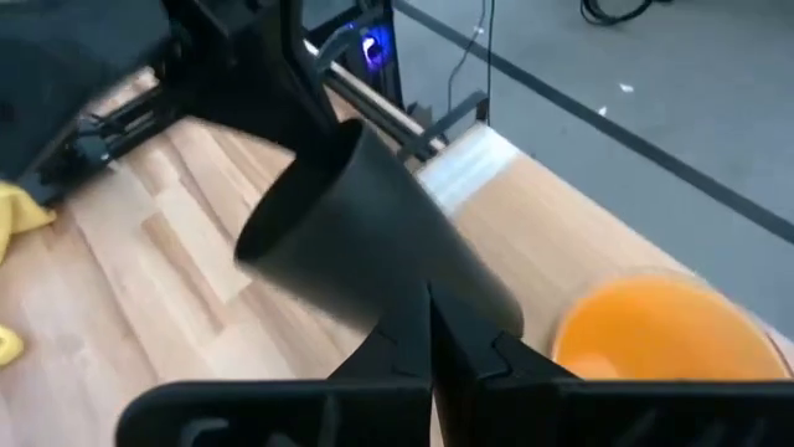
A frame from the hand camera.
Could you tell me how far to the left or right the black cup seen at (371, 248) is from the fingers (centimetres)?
1.9 centimetres to the left.
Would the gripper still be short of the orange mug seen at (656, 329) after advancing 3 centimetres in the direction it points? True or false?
True.
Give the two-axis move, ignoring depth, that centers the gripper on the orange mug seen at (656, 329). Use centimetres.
10.8 centimetres to the right, 5.1 centimetres down.
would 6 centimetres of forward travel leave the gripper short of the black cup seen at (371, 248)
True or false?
False.
